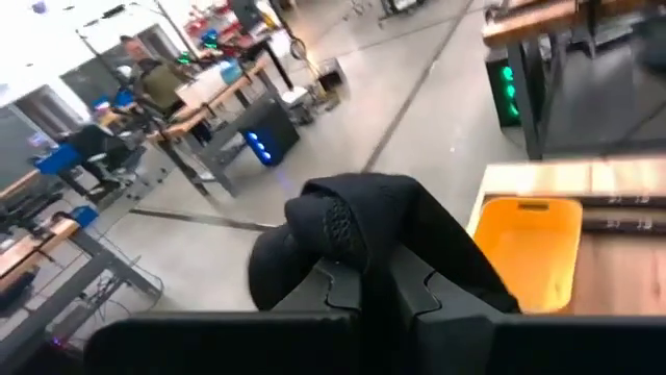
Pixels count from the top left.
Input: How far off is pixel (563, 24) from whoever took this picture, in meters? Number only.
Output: 1.08
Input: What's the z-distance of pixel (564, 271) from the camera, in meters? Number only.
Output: 0.50
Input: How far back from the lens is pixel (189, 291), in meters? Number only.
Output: 2.52
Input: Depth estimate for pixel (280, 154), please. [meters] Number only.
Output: 3.50
